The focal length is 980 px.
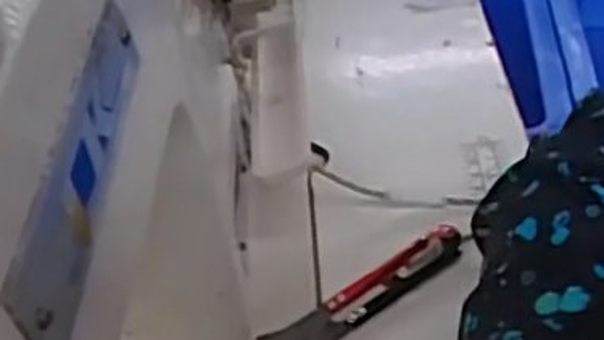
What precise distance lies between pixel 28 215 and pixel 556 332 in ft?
0.622

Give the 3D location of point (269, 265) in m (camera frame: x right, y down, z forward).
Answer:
(-0.016, 0.046, 0.474)

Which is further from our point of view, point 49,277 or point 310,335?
point 310,335

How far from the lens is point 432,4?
628mm

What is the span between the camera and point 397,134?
842 mm

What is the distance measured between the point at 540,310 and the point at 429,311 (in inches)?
4.09

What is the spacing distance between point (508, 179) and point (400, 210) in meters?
0.083

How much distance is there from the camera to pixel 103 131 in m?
0.223

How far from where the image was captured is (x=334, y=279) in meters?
0.480

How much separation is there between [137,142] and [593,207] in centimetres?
16.1

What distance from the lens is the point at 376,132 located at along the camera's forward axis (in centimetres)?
83.0

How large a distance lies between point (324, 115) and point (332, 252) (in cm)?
35.1

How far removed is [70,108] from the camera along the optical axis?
8.26 inches

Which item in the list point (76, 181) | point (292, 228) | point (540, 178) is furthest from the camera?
point (292, 228)

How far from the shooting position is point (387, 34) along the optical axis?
67.0 cm

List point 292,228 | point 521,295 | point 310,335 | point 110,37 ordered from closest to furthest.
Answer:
point 110,37 → point 521,295 → point 310,335 → point 292,228

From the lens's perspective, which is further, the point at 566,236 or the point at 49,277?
the point at 566,236

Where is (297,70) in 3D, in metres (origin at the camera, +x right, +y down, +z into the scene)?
(-0.002, -0.044, 0.429)

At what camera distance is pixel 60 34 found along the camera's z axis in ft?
0.702

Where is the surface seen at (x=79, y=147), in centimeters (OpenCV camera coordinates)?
(-4.7, -0.5, 20.9)

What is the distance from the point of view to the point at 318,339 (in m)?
0.407

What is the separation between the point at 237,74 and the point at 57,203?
0.239 metres

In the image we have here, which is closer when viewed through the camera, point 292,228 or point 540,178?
point 540,178
